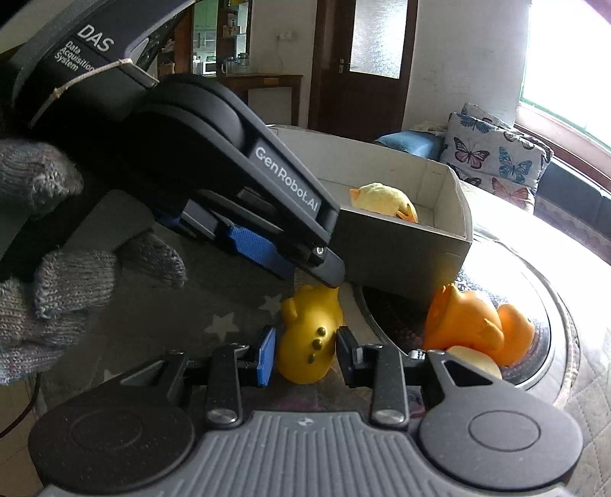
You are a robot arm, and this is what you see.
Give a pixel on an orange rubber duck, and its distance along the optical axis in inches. column 470, row 325, 6.5 inches
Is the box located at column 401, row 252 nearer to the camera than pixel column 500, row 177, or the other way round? the box located at column 401, row 252
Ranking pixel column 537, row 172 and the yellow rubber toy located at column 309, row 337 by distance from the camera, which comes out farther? pixel column 537, row 172
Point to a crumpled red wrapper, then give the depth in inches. This photo doesn't show any crumpled red wrapper.
